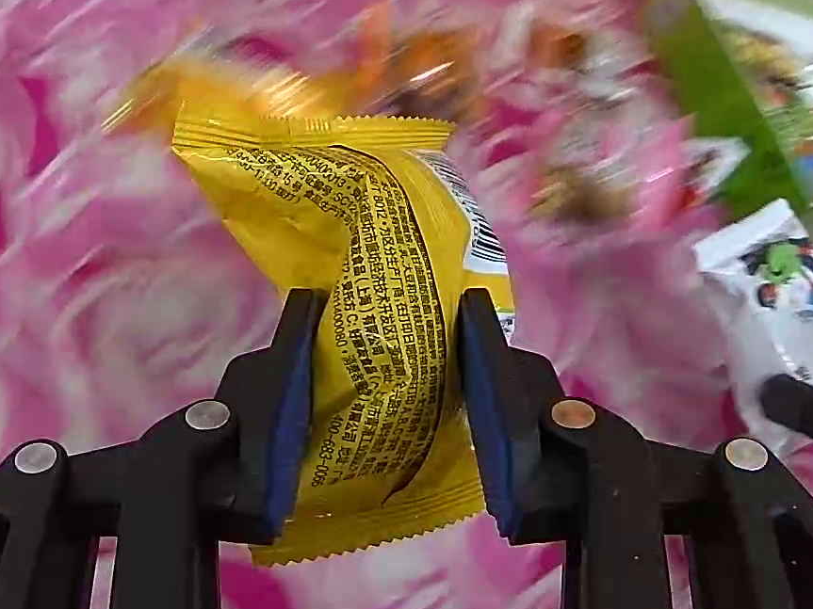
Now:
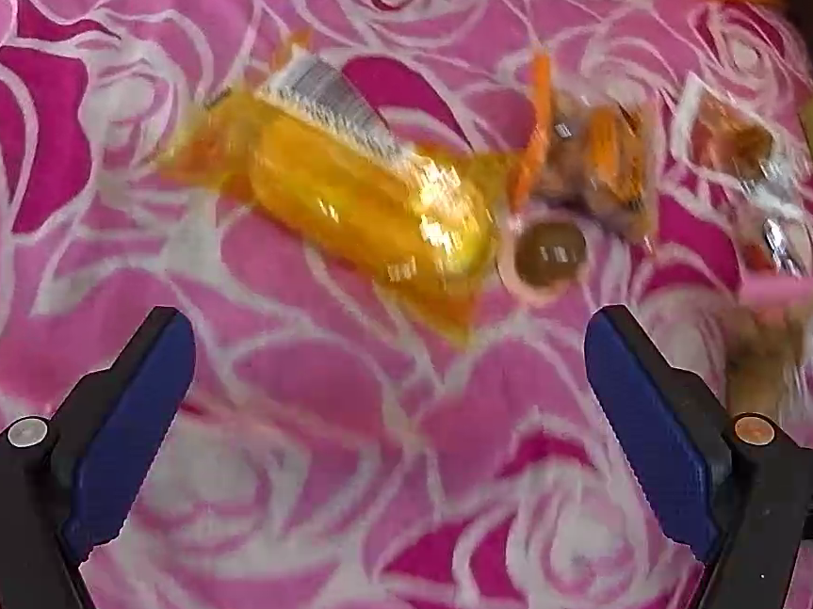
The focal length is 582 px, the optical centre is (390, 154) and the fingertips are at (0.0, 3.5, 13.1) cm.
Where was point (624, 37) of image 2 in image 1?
out of view
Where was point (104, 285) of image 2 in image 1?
[88, 206]
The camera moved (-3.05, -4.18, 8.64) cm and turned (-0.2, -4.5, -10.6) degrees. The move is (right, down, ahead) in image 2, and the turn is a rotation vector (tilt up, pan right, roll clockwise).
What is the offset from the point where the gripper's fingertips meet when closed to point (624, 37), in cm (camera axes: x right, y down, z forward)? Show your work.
Match in image 1: out of view, so can't triangulate
Depth ≈ 29.9 cm
Right of the camera ≈ 13.0 cm
Down from the camera ≈ -6.5 cm
From the fingertips = (right, down, depth) − fingertips = (13.0, -6.5, 29.9) − (0.0, 3.5, 13.1) = (13.0, -10.0, 16.8) cm
Would closing now pinch that exact spot? no
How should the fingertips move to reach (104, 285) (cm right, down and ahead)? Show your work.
Match in image 1: (88, 206)
Lens distortion: too large to triangulate
Depth ≈ 15.8 cm
Right of the camera ≈ -8.7 cm
Down from the camera ≈ 4.0 cm
From the fingertips = (right, down, depth) − fingertips = (-8.7, 4.0, 15.8) − (0.0, 3.5, 13.1) = (-8.7, 0.5, 2.7) cm
Would closing now pinch that exact spot? no
